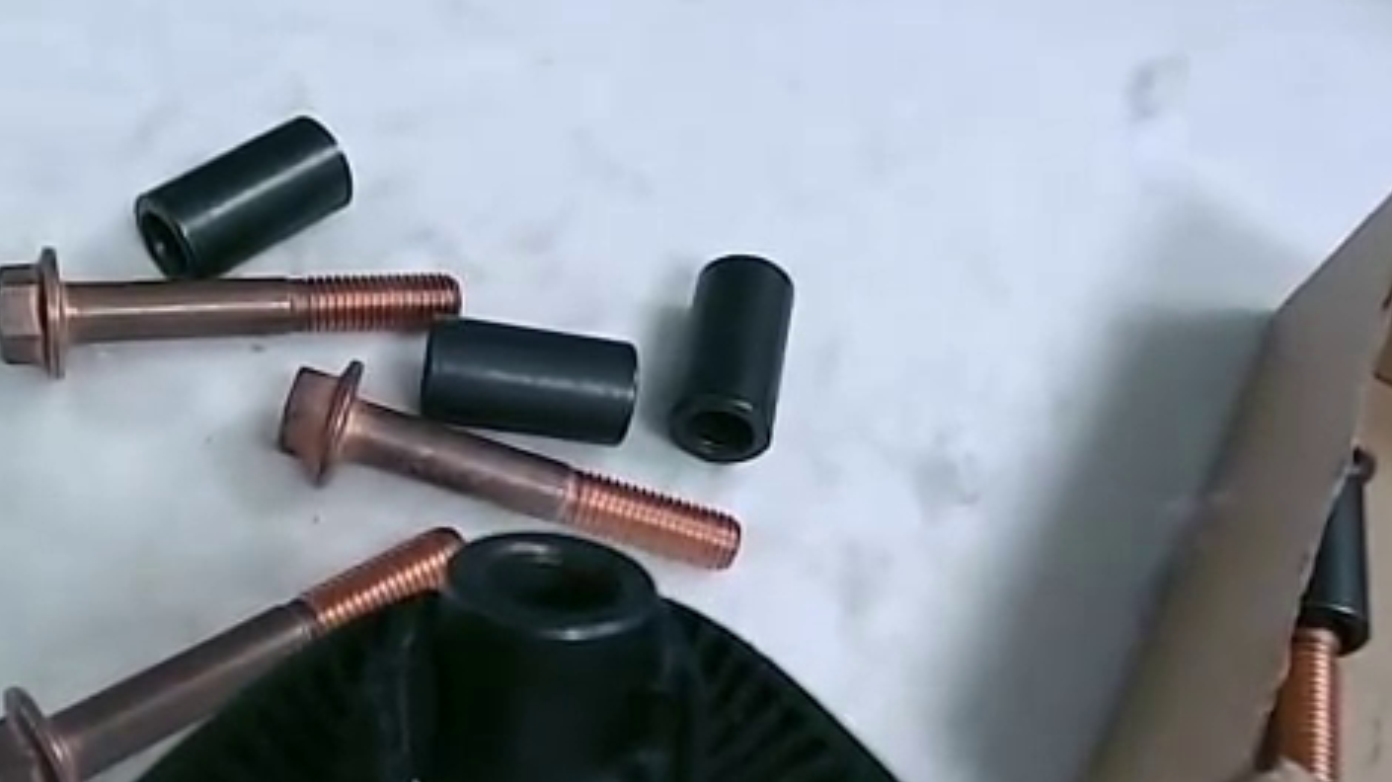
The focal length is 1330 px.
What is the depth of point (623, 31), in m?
0.28
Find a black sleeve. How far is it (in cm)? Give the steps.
Position in the image: (525, 777)
Endpoints: (428, 742), (628, 762)
Size in pixels = sqrt((628 - 428)**2 + (762 - 742)**2) = 201 px
Real size ~ 1.9 cm
Distance from the camera = focal length * real size / size in pixels = 1330 * 1.9 / 201 = 12.6 cm
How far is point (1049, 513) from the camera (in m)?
0.23
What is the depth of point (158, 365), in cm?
21.5
